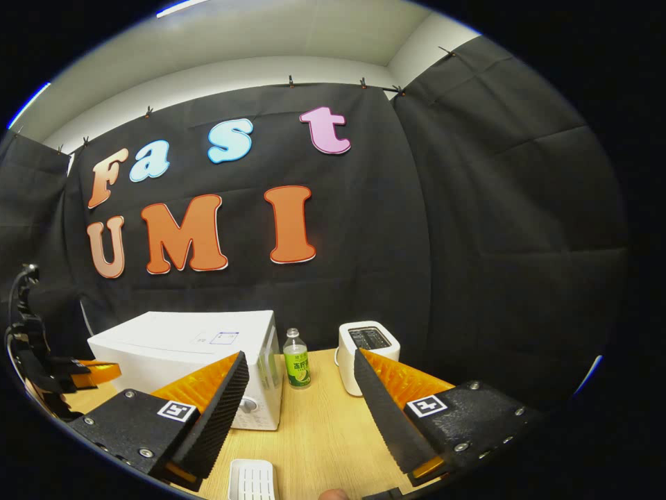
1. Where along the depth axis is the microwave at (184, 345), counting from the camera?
Its depth is about 31.8cm.
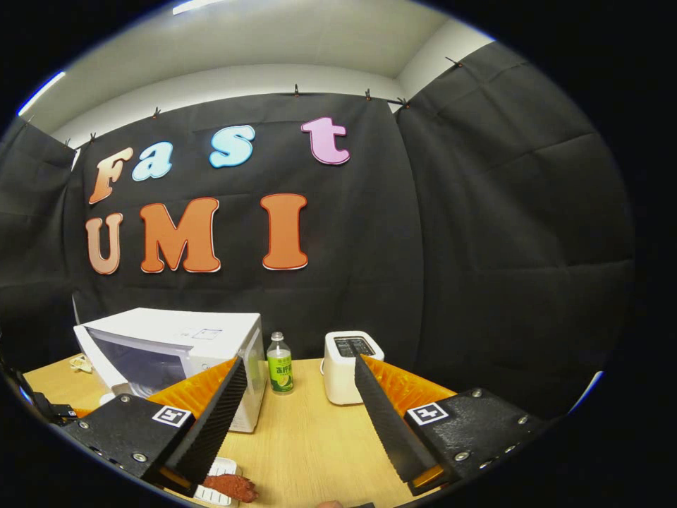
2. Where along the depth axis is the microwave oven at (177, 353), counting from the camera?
Its depth is about 29.6cm.
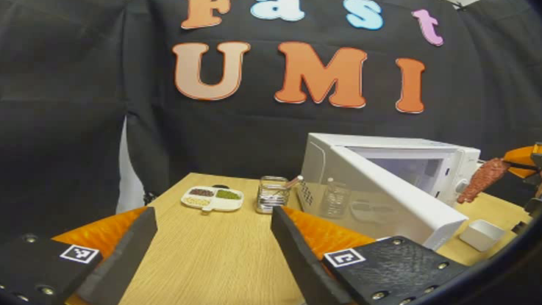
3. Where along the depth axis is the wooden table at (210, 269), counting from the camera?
Its depth is about 35.8cm.
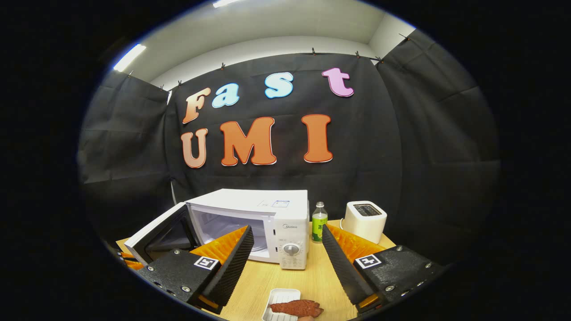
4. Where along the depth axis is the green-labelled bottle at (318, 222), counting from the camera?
Its depth is about 50.6cm.
